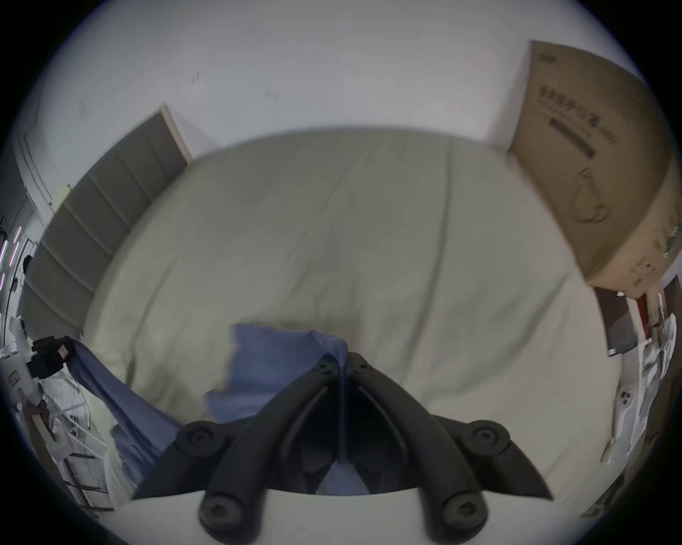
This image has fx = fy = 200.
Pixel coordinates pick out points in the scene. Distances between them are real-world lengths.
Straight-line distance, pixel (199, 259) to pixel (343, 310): 31.6 centimetres.
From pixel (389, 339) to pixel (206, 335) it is 26.8 centimetres.
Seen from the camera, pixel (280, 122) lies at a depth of 63.6 centimetres.
